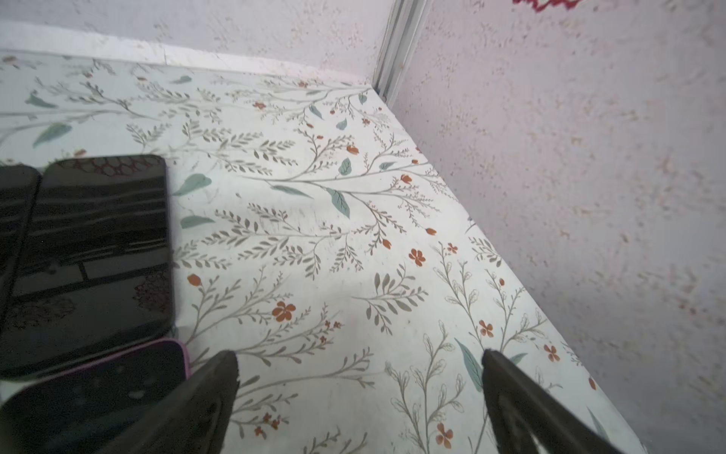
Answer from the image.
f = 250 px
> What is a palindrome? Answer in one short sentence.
A palindrome is a word or phrase that reads the same forwards and backwards.
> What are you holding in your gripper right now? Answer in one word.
Nothing
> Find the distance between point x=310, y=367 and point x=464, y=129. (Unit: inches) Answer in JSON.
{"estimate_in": 13.5}
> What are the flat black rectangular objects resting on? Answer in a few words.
A white surface with a leafy floral pattern
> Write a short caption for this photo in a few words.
Dark devices on a floral-patterned surface
